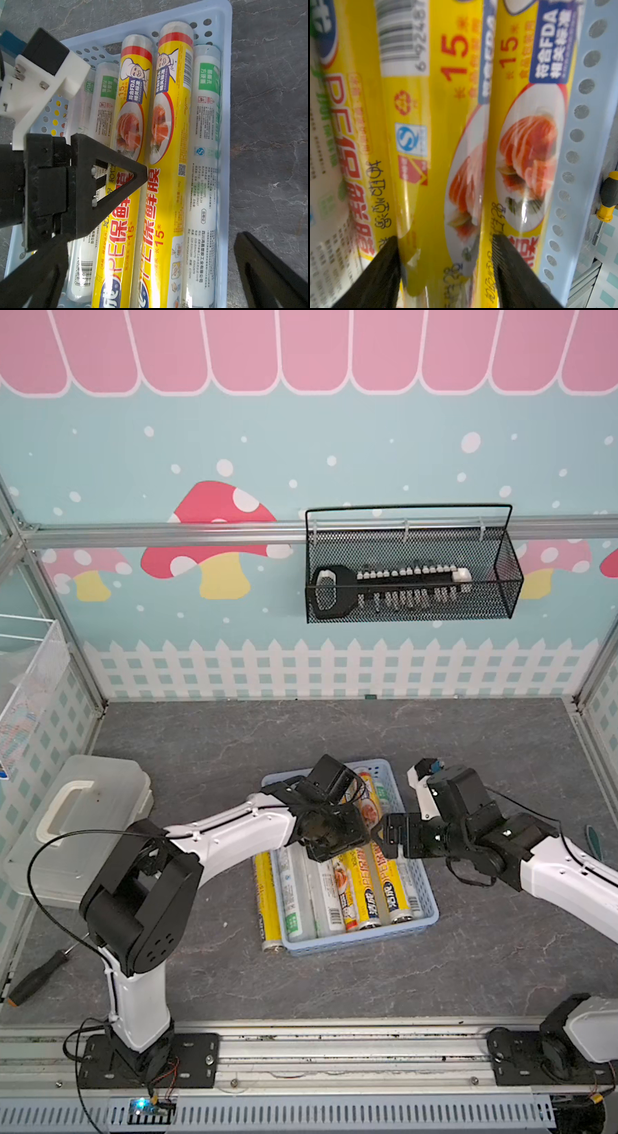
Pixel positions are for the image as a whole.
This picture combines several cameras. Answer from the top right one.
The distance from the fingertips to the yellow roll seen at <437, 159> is 61 mm.
